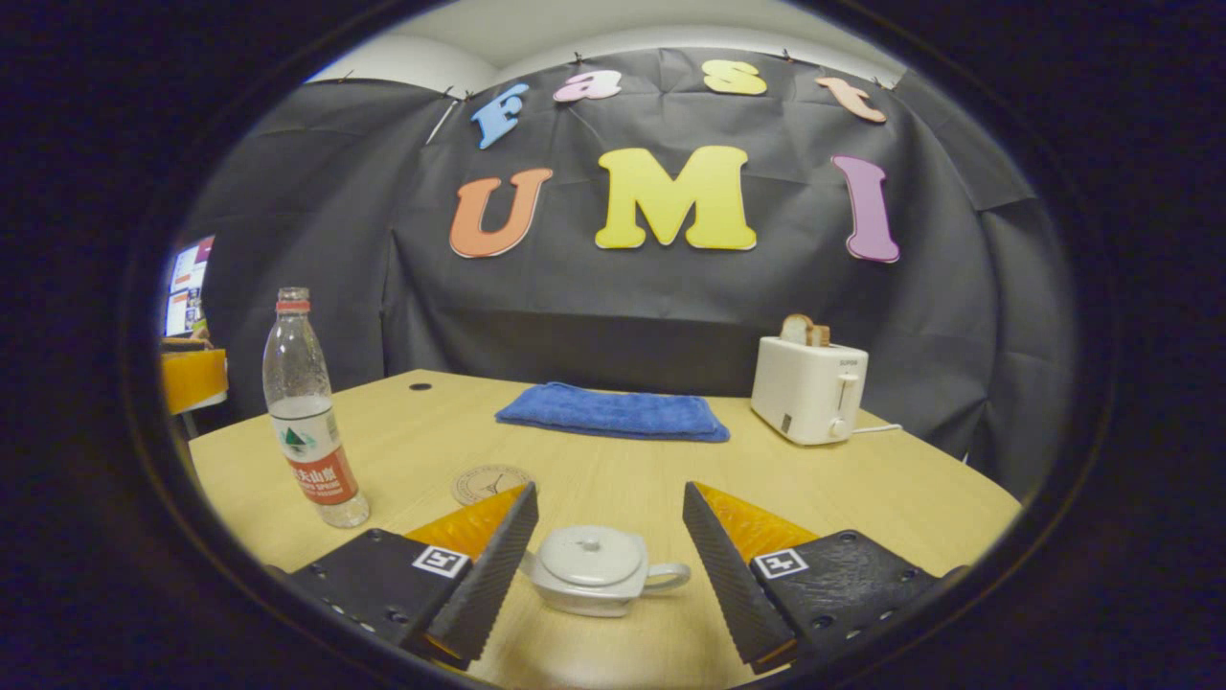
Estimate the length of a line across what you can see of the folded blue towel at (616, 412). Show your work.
Real span ~ 33.3 cm
Opposite edges: (512, 402), (722, 424)
Span in the image = sqrt((722 - 512)**2 + (424 - 402)**2) = 211 px
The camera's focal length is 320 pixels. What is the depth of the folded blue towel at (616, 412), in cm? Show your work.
Depth = focal length * real span / span in the image = 320 * 33.3 / 211 = 50.5 cm
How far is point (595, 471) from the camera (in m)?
0.341
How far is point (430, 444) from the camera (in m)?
0.368
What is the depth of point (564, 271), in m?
0.673
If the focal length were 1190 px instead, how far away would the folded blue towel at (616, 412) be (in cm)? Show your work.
Depth = focal length * real span / span in the image = 1190 * 33.3 / 211 = 187.8 cm
